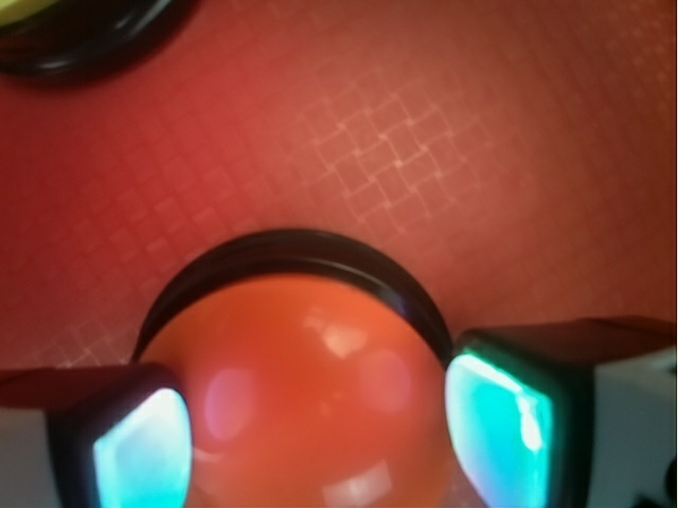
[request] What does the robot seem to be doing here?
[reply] Gripping or pressing a domed object
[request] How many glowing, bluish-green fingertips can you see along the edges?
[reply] Two
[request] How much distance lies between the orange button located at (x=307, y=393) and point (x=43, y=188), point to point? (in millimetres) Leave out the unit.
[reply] 95
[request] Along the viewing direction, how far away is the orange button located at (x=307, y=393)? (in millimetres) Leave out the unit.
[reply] 70
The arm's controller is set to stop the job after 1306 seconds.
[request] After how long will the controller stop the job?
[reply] 1306 seconds
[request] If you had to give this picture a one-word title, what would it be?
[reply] Dome
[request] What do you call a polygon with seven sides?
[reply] A heptagon
